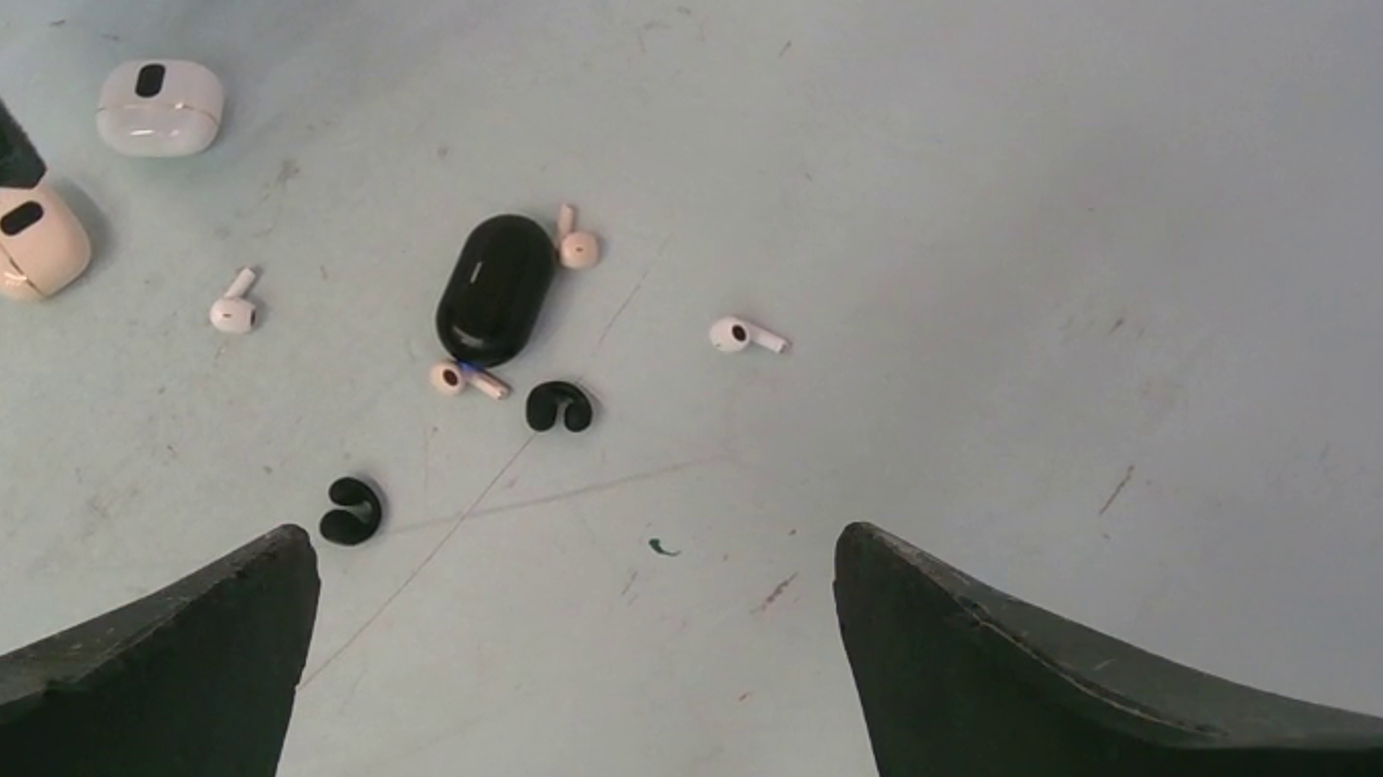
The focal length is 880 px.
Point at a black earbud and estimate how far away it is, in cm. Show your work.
Position in the image: (557, 394)
Endpoints: (527, 406), (592, 406)
Apparent size = 592 − 527 = 65 px
Actual size ≈ 2.6 cm
Distance = focal length × actual size / apparent size = 880 × 2.6 / 65 = 35.2 cm
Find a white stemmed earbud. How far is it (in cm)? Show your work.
Position in the image: (449, 376)
Endpoints: (430, 373), (509, 393)
Apparent size = √((509 − 430)² + (393 − 373)²) = 81 px
Actual size ≈ 3.3 cm
Distance = focal length × actual size / apparent size = 880 × 3.3 / 81 = 35.9 cm
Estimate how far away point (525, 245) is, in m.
0.36
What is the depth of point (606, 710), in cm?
32.6
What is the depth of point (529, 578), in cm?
34.1
